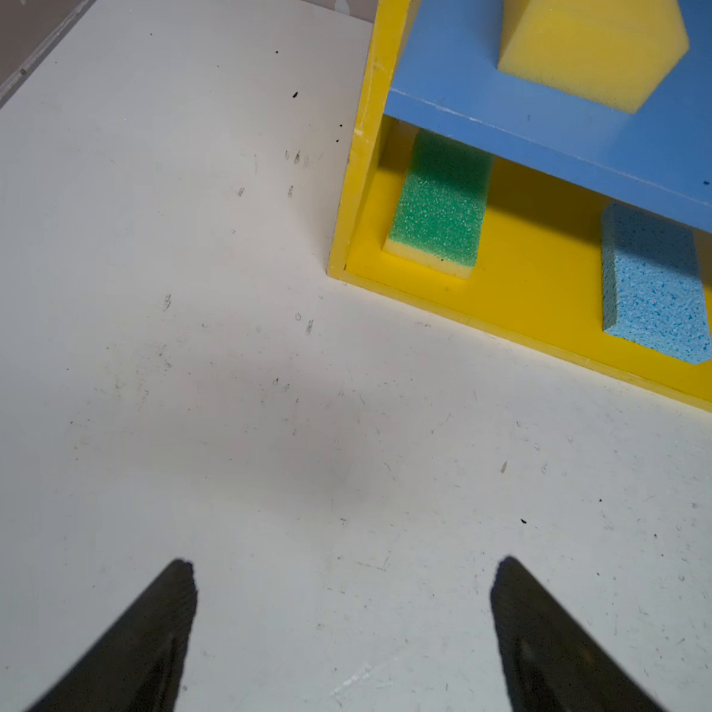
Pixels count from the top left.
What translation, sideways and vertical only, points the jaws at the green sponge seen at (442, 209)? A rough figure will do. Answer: 3 inches to the right, 2 inches up.
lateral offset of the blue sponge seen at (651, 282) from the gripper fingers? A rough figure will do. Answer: 10 inches to the right.
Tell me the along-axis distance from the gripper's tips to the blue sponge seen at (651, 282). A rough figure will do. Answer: 9 inches.
